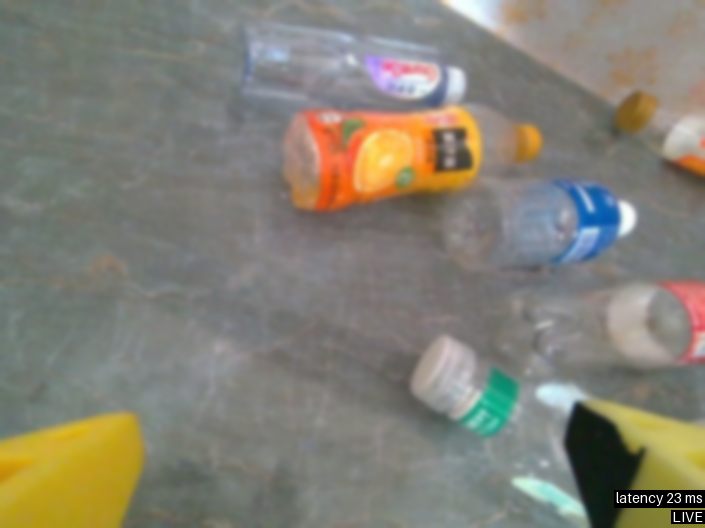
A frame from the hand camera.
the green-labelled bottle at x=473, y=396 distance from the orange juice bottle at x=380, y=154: 15 centimeters.
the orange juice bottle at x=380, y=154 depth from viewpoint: 27 centimeters.
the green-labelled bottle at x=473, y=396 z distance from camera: 23 centimeters.
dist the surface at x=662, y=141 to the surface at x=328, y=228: 40 centimeters.
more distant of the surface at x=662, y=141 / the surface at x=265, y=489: The surface at x=662, y=141.
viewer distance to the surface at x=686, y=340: 28 centimeters.
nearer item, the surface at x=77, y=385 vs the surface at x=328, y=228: The surface at x=77, y=385.
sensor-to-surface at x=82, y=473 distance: 8 centimeters.
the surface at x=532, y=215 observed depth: 28 centimeters.
